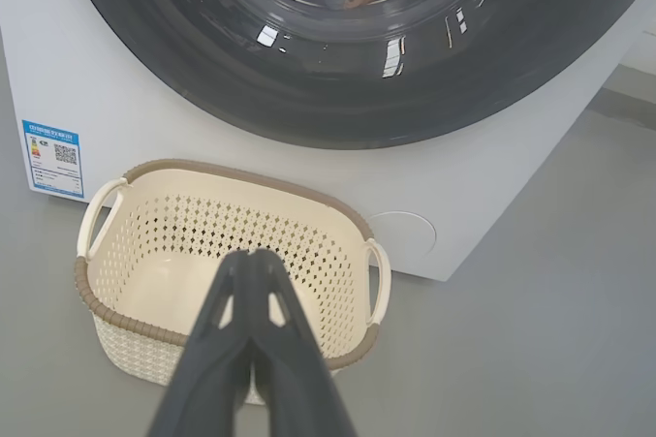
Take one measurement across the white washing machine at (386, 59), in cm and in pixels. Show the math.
Physical span ≈ 57.4 cm
Edges: (7, 59), (619, 59)
Apparent span = 619 - 7 = 612 px
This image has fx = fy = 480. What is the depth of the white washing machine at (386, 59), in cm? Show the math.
Depth = focal length · physical span / apparent span = 480 · 57.4 / 612 = 45.0 cm
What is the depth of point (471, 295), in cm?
64.9
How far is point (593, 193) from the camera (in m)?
0.914
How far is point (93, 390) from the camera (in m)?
0.458
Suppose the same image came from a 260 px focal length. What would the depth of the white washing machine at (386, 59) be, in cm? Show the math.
Depth = focal length · physical span / apparent span = 260 · 57.4 / 612 = 24.4 cm
